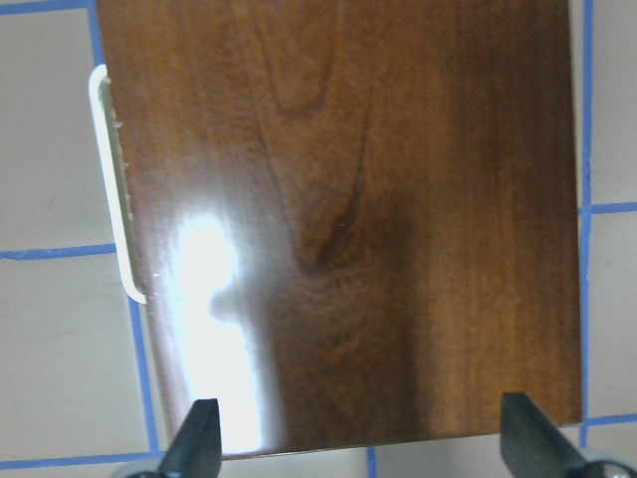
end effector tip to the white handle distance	28.6 cm
